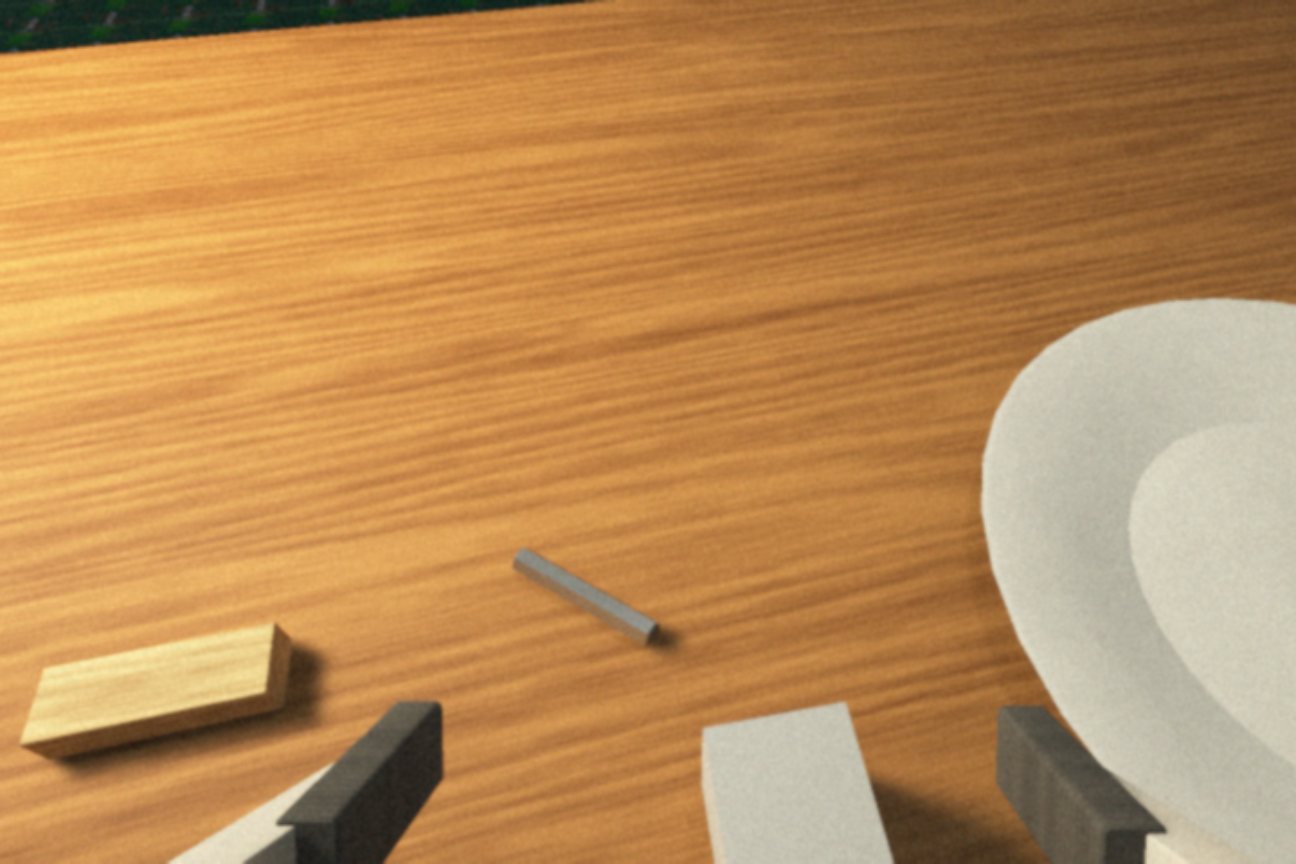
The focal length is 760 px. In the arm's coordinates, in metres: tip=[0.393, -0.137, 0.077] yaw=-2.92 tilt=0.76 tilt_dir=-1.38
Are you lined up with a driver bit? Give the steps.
Driver bit: at (585, 596)
Going straight down, the gripper lands at: (710, 856)
Gap right in the image ≈ -0.042 m
Gap up in the image ≈ 0.073 m
Image right, in the arm's axes = (cos(yaw), sin(yaw)) = (cos(-2.92), sin(-2.92)) = (-0.976, -0.220)
Image up, in the arm's axes = (-sin(yaw), cos(yaw)) = (0.220, -0.976)
Move = gap right · image right + gap up · image up = -0.042 · (-0.976, -0.220) + 0.073 · (0.220, -0.976) = (0.057, -0.062) m
New position = tip + move = (0.393, -0.137) + (0.057, -0.062) = (0.450, -0.199) m
Length of the move = √(0.057² + (-0.062)²) = 0.084 m
Lined up (within 0.02 m)? 0.084 ≥ 0.02, so no
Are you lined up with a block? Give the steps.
Block: at (159, 690)
Going straight down, the gripper lands at: (710, 856)
Gap right in the image ≈ -0.161 m
Gap up in the image ≈ 0.038 m
Image right, in the arm's axes = (cos(yaw), sin(yaw)) = (cos(-2.92), sin(-2.92)) = (-0.976, -0.220)
Image up, in the arm's axes = (-sin(yaw), cos(yaw)) = (0.220, -0.976)
Move = gap right · image right + gap up · image up = -0.161 · (-0.976, -0.220) + 0.038 · (0.220, -0.976) = (0.165, -0.002) m
New position = tip + move = (0.393, -0.137) + (0.165, -0.002) = (0.558, -0.139) m
Length of the move = √(0.165² + (-0.002)²) = 0.165 m
Lined up (within 0.02 m)? 0.165 ≥ 0.02, so no
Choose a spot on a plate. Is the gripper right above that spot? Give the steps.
Plate: at (1253, 569)
Going straight down, the gripper lands at: (710, 856)
Gap right in the image ≈ 0.186 m
Gap up in the image ≈ 0.089 m
Image right, in the arm's axes = (cos(yaw), sin(yaw)) = (cos(-2.92), sin(-2.92)) = (-0.976, -0.220)
Image up, in the arm's axes = (-sin(yaw), cos(yaw)) = (0.220, -0.976)
Move = gap right · image right + gap up · image up = 0.186 · (-0.976, -0.220) + 0.089 · (0.220, -0.976) = (-0.162, -0.128) m
New position = tip + move = (0.393, -0.137) + (-0.162, -0.128) = (0.231, -0.265) m
Length of the move = √((-0.162)² + (-0.128)²) = 0.206 m
Lined up (within 0.02 m)? 0.206 ≥ 0.02, so no
